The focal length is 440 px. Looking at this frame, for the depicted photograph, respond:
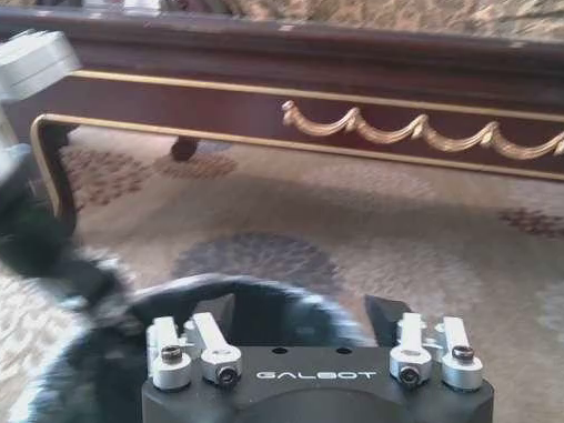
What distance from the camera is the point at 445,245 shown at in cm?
111.6

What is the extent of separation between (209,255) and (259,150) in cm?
84.9

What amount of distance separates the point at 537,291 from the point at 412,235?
1.049 ft

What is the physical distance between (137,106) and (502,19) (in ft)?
6.106

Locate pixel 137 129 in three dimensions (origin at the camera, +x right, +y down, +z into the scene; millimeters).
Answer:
(-277, -157, 828)

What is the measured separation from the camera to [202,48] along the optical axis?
0.720 meters

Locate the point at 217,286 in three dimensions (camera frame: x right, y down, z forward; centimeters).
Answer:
(-5.7, 6.6, 38.3)

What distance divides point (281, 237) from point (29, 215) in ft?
2.859

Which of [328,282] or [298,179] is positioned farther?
[298,179]

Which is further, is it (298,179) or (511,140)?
(298,179)

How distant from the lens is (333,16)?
2146 mm

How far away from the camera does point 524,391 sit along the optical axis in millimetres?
686

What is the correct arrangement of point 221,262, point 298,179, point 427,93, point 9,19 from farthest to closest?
point 298,179, point 221,262, point 9,19, point 427,93

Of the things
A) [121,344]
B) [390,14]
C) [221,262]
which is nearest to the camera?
[121,344]

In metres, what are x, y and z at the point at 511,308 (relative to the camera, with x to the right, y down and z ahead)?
(0.469, 0.198, 0.887)

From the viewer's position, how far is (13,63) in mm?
241

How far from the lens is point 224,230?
3.693 feet

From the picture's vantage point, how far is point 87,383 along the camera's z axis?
303 millimetres

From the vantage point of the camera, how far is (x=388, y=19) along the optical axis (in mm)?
2168

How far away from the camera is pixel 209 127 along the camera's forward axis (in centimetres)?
79.0

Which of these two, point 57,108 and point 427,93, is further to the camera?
point 57,108

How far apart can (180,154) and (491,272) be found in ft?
3.637

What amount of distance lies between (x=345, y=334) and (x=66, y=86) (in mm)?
752
